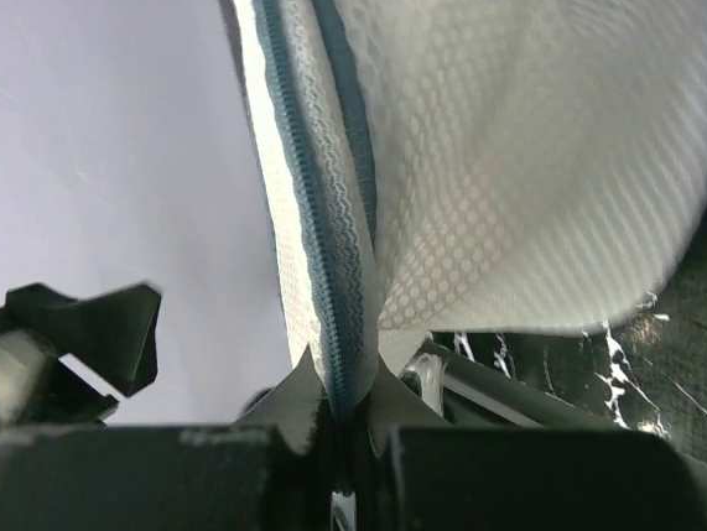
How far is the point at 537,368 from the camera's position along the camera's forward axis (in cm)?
27.5

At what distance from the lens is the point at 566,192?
0.142 m

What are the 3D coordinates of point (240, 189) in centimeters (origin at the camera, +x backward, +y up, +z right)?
(-66.6, 10.3, -15.4)

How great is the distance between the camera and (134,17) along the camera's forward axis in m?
0.585

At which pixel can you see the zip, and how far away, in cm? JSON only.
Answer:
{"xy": [321, 249], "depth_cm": 8.5}

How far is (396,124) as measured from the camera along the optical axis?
0.108 metres

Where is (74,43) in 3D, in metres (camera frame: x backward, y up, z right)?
(-0.565, 0.259, -0.325)

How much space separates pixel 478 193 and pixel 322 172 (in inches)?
2.36

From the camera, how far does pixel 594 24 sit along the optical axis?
136 mm

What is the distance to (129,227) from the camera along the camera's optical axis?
61.8 centimetres

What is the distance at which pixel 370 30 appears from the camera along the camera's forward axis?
100mm

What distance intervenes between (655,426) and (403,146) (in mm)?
193

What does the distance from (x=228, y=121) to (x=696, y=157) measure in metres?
0.587

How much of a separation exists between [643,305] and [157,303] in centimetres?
22.7

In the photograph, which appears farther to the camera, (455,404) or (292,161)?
(455,404)

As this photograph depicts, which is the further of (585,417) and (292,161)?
(585,417)

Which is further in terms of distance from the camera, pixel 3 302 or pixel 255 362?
pixel 255 362

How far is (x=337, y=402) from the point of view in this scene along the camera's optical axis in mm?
89
